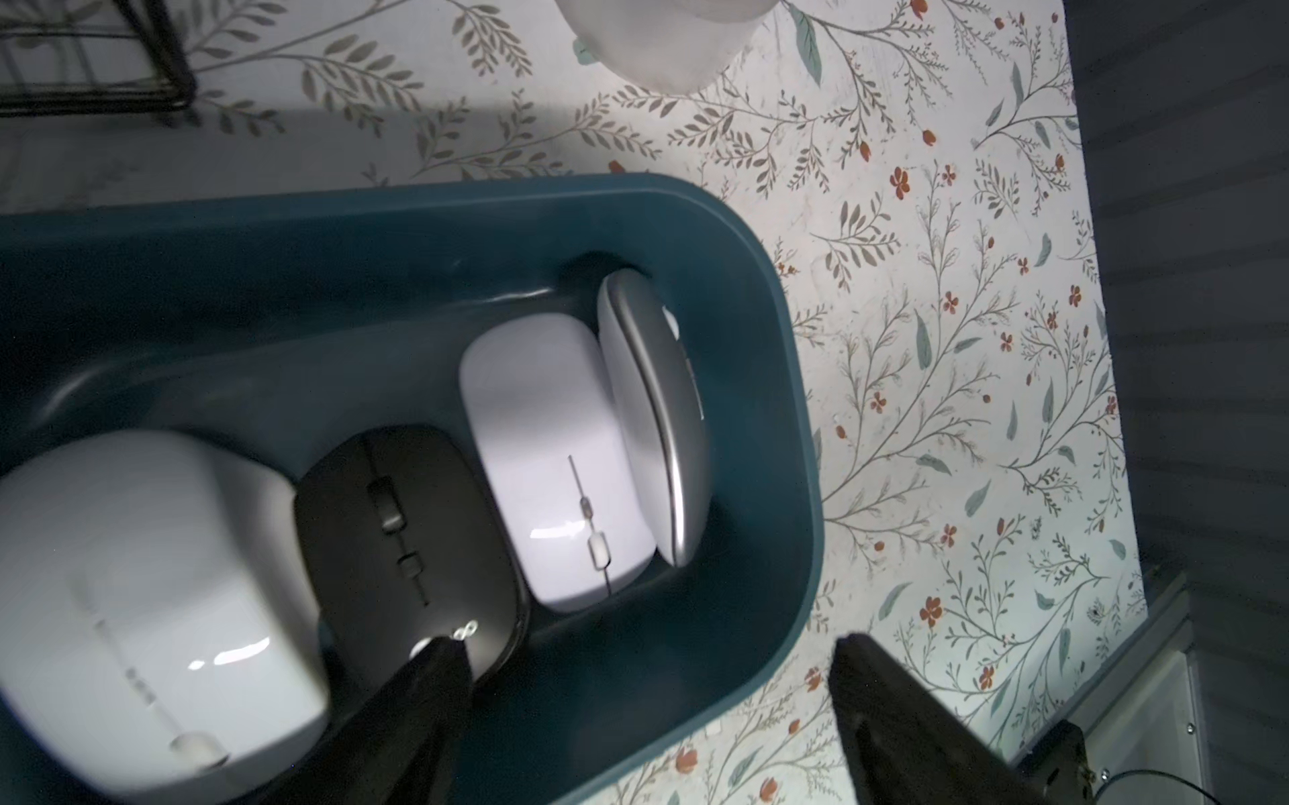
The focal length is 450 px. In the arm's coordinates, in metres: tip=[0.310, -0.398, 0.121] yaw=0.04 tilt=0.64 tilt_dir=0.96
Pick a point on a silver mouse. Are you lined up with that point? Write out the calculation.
Silver mouse: at (655, 418)
Going straight down, the gripper lands at: (555, 554)
Offset right in the image: about 0.028 m
Offset up in the image: about 0.047 m
Image right, in the arm's axes = (cos(yaw), sin(yaw)) = (cos(0.04), sin(0.04)) = (0.999, 0.040)
Image up, in the arm's axes = (-sin(yaw), cos(yaw)) = (-0.040, 0.999)
Move = offset right * image right + offset up * image up = 0.028 * (0.999, 0.040) + 0.047 * (-0.040, 0.999) = (0.026, 0.048) m
Goal = tip + move = (0.310, -0.398) + (0.026, 0.048) = (0.336, -0.350) m
Distance to move = sqrt(0.026^2 + 0.048^2) = 0.055 m
Lined up (within 0.02 m)? 0.055 >= 0.02, so no
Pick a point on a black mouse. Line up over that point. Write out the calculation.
Black mouse: at (405, 537)
Going straight down, the gripper lands at: (555, 554)
Offset right in the image: about -0.050 m
Offset up in the image: about 0.012 m
Image right, in the arm's axes = (cos(yaw), sin(yaw)) = (cos(0.04), sin(0.04)) = (0.999, 0.040)
Image up, in the arm's axes = (-sin(yaw), cos(yaw)) = (-0.040, 0.999)
Move = offset right * image right + offset up * image up = -0.050 * (0.999, 0.040) + 0.012 * (-0.040, 0.999) = (-0.050, 0.010) m
Goal = tip + move = (0.310, -0.398) + (-0.050, 0.010) = (0.260, -0.388) m
Distance to move = sqrt((-0.050)^2 + 0.010^2) = 0.051 m
Lined up before moving (within 0.02 m)? 0.051 >= 0.02, so no
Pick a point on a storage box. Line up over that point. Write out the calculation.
Storage box: at (781, 327)
Going straight down, the gripper lands at: (555, 554)
Offset right in the image: about 0.068 m
Offset up in the image: about 0.076 m
Image right, in the arm's axes = (cos(yaw), sin(yaw)) = (cos(0.04), sin(0.04)) = (0.999, 0.040)
Image up, in the arm's axes = (-sin(yaw), cos(yaw)) = (-0.040, 0.999)
Move = offset right * image right + offset up * image up = 0.068 * (0.999, 0.040) + 0.076 * (-0.040, 0.999) = (0.065, 0.079) m
Goal = tip + move = (0.310, -0.398) + (0.065, 0.079) = (0.375, -0.319) m
Distance to move = sqrt(0.065^2 + 0.079^2) = 0.102 m
Lined up before moving (within 0.02 m)? 0.102 >= 0.02, so no
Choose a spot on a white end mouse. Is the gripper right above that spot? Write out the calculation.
White end mouse: at (139, 612)
Going straight down, the gripper lands at: (555, 554)
Offset right in the image: about -0.110 m
Offset up in the image: about 0.001 m
Image right, in the arm's axes = (cos(yaw), sin(yaw)) = (cos(0.04), sin(0.04)) = (0.999, 0.040)
Image up, in the arm's axes = (-sin(yaw), cos(yaw)) = (-0.040, 0.999)
Move = offset right * image right + offset up * image up = -0.110 * (0.999, 0.040) + 0.001 * (-0.040, 0.999) = (-0.110, -0.003) m
Goal = tip + move = (0.310, -0.398) + (-0.110, -0.003) = (0.200, -0.401) m
Distance to move = sqrt((-0.110)^2 + (-0.003)^2) = 0.110 m
Lined up (within 0.02 m)? 0.110 >= 0.02, so no
